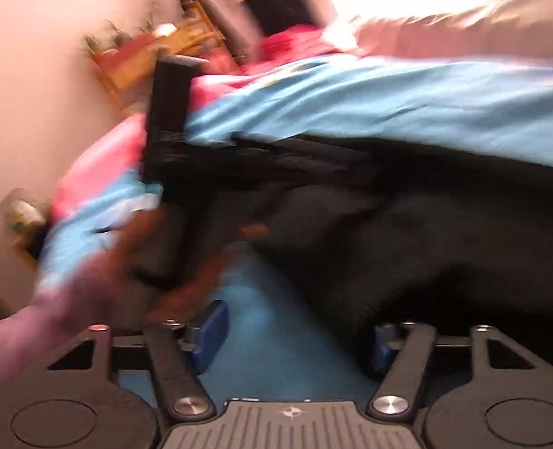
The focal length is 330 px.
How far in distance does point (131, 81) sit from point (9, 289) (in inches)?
55.77

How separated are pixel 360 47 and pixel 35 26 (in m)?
1.77

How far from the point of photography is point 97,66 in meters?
1.59

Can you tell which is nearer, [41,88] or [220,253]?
[220,253]

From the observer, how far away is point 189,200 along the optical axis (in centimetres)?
22.2

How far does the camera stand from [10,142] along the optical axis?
4.665ft

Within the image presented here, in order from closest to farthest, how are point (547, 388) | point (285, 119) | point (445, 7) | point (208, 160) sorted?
point (547, 388), point (208, 160), point (285, 119), point (445, 7)

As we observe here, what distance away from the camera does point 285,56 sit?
1.97 meters

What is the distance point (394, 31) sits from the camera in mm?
826

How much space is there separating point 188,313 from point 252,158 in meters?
0.12

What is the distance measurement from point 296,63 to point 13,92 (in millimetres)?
1717

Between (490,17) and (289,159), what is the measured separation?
2.579ft

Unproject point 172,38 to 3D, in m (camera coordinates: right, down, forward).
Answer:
(-0.610, -1.072, 1.691)

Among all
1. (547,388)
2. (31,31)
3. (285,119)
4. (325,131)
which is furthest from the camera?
(31,31)

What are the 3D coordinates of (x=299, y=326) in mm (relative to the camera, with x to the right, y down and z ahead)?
(13, 61, 196)

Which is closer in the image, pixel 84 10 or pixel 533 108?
pixel 533 108

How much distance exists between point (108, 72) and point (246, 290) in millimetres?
1896

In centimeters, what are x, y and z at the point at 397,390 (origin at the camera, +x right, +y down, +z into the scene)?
(2.4, 3.4, 6.0)

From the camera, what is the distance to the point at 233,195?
0.23 meters

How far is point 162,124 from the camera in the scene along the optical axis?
0.706 ft

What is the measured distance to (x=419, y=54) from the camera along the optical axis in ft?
2.61

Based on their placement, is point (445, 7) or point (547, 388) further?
point (445, 7)

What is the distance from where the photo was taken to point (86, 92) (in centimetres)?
161.1
